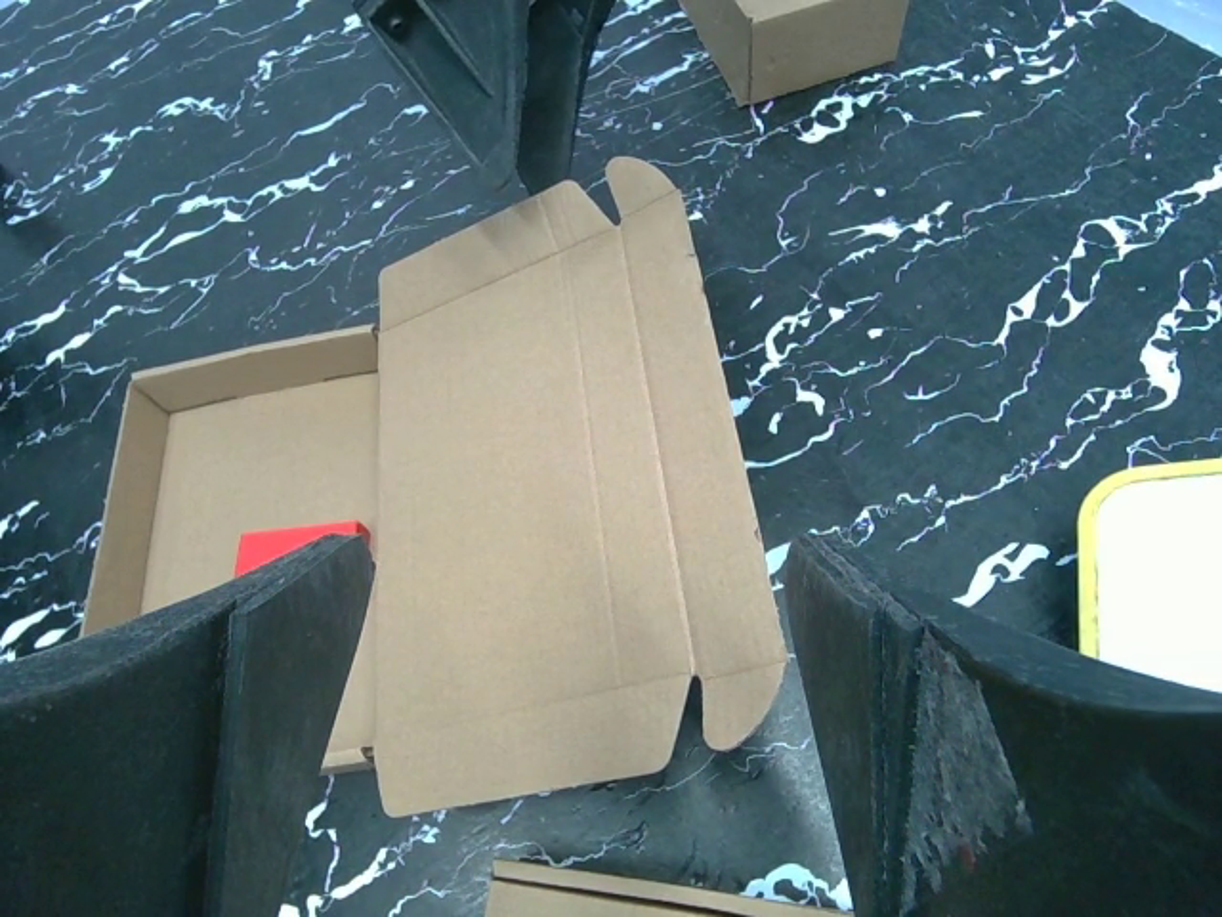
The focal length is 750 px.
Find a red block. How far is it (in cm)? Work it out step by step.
Pixel: (256, 545)
Edge pixels: (238, 555), (362, 524)
Size in the image = √((362 - 238)² + (555 - 524)²) = 128 px
True size ≈ 5.7 cm
Depth = focal length × true size / size in the image = 750 × 5.7 / 128 = 33.4 cm
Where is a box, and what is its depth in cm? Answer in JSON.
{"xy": [527, 440], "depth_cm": 29.8}
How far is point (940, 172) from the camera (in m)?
0.395
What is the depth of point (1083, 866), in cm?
6.5
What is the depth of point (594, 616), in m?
0.256
